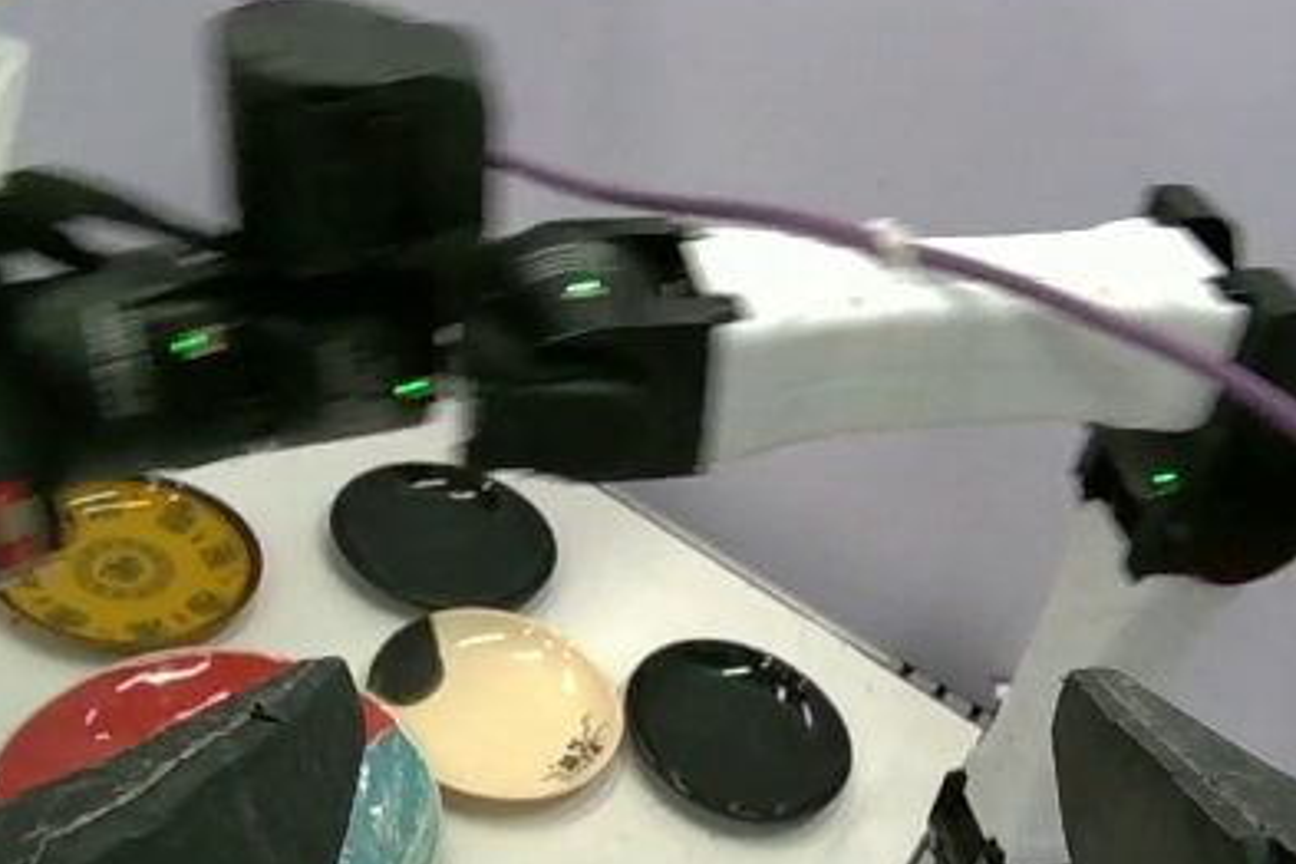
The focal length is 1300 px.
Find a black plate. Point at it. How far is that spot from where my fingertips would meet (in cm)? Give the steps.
Where the fingertips would meet: at (700, 692), depth ≈ 14.9 cm
Black plate: at (730, 730), depth ≈ 82.7 cm
Ahead = object depth - fingertip depth = 82.7 - 14.9 = 67.8 cm
Right of the fingertips ≈ -0.5 cm
Down from the fingertips ≈ 10.0 cm
Total distance = √(ahead² + right² + down²) = √(67.8² + (-0.5)² + 10.0²) = 68.5 cm
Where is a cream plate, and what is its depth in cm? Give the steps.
Position in the image: (519, 723)
Opposite edges: (442, 676), (603, 767)
Apparent span = √((603 - 442)² + (767 - 676)²) = 185 px
Physical span ≈ 11.4 cm
Distance = focal length · physical span / apparent span = 1300 · 11.4 / 185 = 80.1 cm
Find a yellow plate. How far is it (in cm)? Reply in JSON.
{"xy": [153, 568], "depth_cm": 77.0}
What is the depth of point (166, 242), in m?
0.354
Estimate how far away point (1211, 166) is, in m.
0.764
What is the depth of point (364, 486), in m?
0.875
